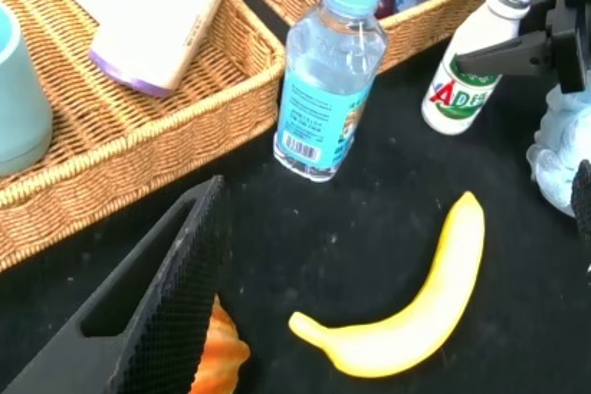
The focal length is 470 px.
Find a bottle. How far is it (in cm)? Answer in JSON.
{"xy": [335, 39], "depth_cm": 28.0}
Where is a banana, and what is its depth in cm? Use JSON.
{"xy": [377, 348], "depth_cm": 29.7}
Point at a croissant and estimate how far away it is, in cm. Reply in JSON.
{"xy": [226, 353], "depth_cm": 26.5}
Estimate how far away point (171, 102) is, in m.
0.381
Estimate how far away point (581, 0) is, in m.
0.319
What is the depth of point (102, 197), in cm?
31.0
